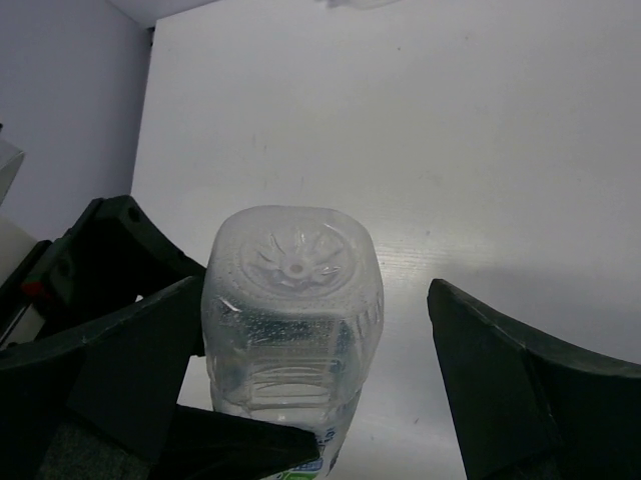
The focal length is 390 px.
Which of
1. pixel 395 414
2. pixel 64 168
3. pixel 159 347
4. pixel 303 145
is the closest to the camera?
pixel 159 347

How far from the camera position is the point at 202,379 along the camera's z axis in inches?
22.61

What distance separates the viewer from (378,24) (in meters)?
0.508

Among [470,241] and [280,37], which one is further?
[280,37]

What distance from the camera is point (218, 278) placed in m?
0.150

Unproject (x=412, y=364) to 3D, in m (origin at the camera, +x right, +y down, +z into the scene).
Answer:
(0.092, 0.142, 0.436)

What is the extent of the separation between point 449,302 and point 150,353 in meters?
0.090

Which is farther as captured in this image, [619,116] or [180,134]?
[180,134]

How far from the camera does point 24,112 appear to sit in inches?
23.83

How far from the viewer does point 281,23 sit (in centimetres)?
58.8

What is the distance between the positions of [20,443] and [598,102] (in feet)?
1.552

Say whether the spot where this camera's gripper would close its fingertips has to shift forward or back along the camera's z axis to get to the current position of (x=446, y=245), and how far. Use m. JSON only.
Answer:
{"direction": "forward", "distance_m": 0.284}

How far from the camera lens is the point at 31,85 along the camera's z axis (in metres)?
0.611

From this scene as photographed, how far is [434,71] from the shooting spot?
0.464 m

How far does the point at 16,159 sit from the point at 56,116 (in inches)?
25.78

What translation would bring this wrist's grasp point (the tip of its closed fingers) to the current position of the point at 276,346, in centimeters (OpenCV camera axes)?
(-1.5, 2.3, 0.3)

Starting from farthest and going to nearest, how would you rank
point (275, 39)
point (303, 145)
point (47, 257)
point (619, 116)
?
point (275, 39)
point (303, 145)
point (619, 116)
point (47, 257)

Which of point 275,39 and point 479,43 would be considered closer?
point 479,43

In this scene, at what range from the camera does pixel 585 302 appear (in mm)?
365

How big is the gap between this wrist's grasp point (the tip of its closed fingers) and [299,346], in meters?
0.025

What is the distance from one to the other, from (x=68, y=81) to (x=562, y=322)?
79.8cm

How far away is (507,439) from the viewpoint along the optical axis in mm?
83

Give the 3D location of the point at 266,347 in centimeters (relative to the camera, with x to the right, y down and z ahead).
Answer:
(-2.4, 4.3, 15.2)

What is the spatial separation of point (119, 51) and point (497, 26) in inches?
25.86

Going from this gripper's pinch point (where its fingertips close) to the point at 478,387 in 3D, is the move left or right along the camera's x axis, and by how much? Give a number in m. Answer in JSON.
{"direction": "right", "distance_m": 0.044}

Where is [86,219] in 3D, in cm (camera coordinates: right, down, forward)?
(-10.5, -0.8, 16.8)

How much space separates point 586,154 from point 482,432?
14.75 inches
